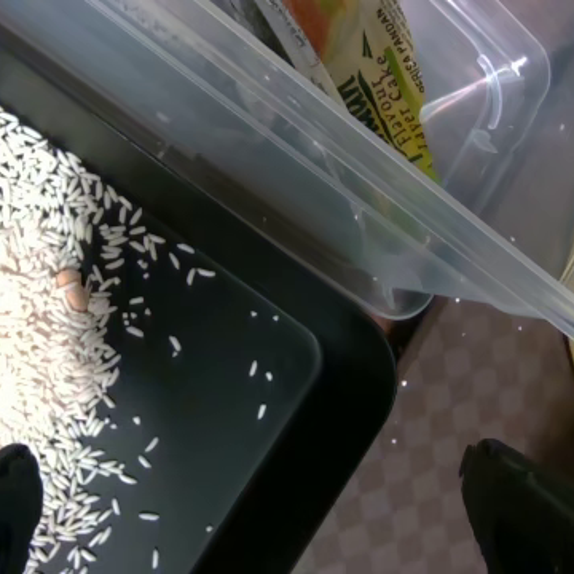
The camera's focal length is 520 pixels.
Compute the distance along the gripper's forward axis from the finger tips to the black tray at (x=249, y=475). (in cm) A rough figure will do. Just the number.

8

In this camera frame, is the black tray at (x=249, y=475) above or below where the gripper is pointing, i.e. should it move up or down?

down

